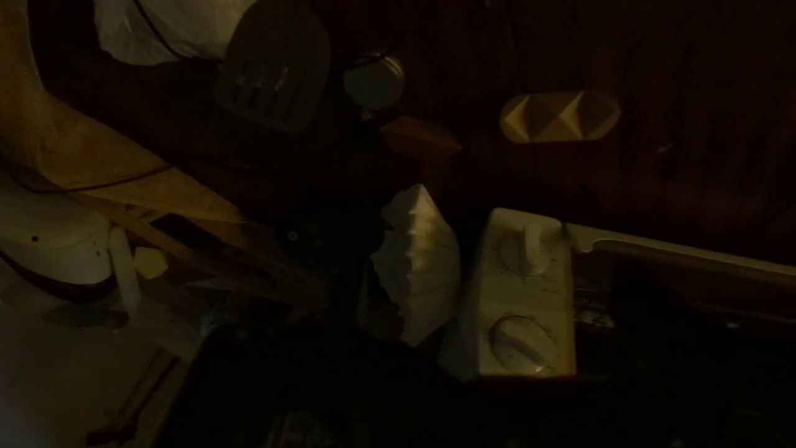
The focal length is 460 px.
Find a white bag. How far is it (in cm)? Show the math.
Location: (175, 32)
Edges: (97, 32), (232, 32)
Size in pixels = 232 − 97 = 135 px
True size ≈ 8.9 cm
Distance from the camera = focal length × true size / size in pixels = 460 × 8.9 / 135 = 30.3 cm
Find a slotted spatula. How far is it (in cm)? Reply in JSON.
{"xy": [273, 68], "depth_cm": 31.0}
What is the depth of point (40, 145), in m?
0.367
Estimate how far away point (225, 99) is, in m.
0.322
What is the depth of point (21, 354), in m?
1.422
